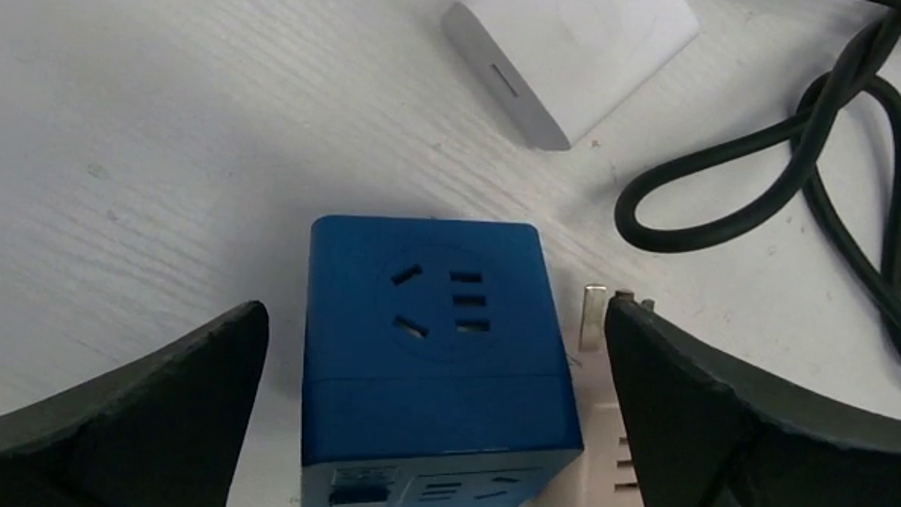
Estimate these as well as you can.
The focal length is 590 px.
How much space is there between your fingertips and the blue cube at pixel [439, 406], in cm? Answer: 2.9 centimetres
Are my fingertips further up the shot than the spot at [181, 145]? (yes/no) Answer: no
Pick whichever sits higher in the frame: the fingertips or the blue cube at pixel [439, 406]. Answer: the fingertips
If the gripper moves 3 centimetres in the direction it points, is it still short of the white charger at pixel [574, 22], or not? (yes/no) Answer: yes
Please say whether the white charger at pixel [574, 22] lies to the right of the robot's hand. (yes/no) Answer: yes
